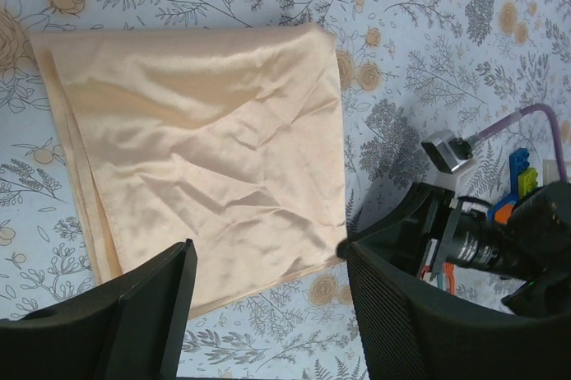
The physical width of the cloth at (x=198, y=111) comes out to 25 cm.
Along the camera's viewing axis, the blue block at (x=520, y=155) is 53 cm out.
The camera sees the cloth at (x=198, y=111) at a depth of 29 cm.
